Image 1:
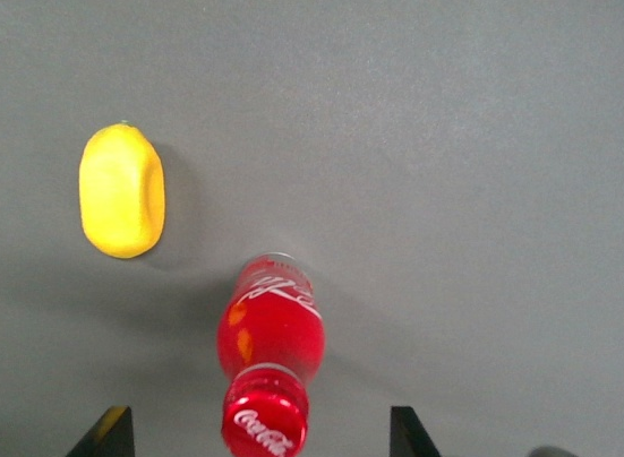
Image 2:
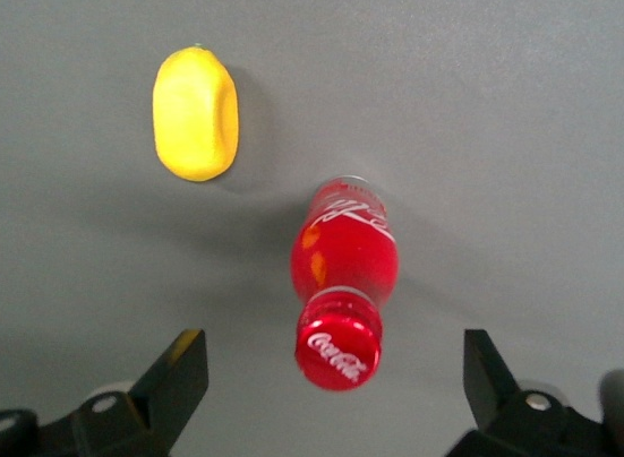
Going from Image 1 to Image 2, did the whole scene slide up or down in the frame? Up
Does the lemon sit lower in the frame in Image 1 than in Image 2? Yes
